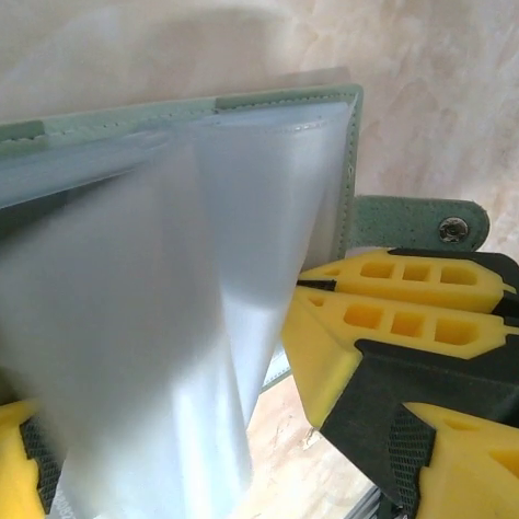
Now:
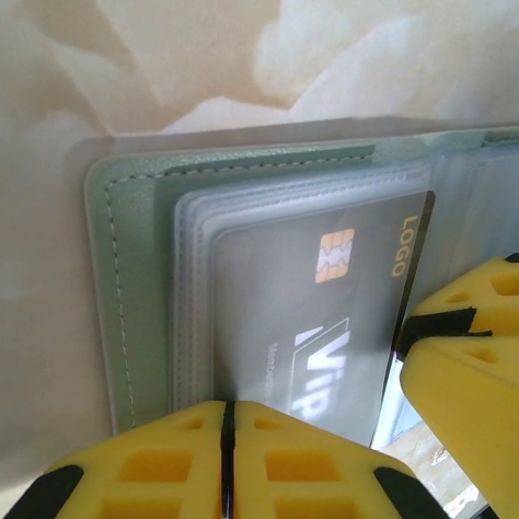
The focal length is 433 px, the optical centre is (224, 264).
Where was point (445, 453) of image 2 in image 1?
[314, 435]
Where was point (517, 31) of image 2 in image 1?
[256, 18]
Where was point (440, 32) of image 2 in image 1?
[161, 20]
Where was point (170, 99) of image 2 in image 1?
out of view
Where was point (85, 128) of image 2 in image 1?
out of view
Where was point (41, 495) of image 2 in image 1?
on the gripper
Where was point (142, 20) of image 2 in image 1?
out of view
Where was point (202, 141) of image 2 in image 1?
out of view
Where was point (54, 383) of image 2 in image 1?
out of view
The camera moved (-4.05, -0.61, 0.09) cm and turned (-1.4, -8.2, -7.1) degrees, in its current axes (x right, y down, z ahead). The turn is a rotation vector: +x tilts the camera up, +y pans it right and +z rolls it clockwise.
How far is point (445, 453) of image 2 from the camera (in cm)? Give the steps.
Same point in image 1: (314, 435)
Lens distortion: small
Corrected for the turn = (314, 435) rotated by (1.4, 8.2, 7.1) degrees = (357, 443)
Shift in x = 357 - 445 = -88 px
Pixels from centre = 357 - 224 = 133 px
Depth = (focal length * move right - pixels from centre * move ahead) / shift = (433 * (-4.05) - 133 * 0.09) / (-88) = (-1753.65 - 11.97) / (-88) = -1765.62 / (-88) = 20.1 cm
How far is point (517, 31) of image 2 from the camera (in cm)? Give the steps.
Same point in image 1: (256, 18)
Lens distortion: small
Corrected for the turn = (256, 18) rotated by (1.4, 8.2, 7.1) degrees = (353, 7)
Shift in x = 353 - 517 = -164 px
Pixels from centre = 353 - 224 = 129 px
Depth = (focal length * move right - pixels from centre * move ahead) / shift = (433 * (-4.05) - 129 * 0.09) / (-164) = (-1753.65 - 11.61) / (-164) = -1765.26 / (-164) = 10.8 cm
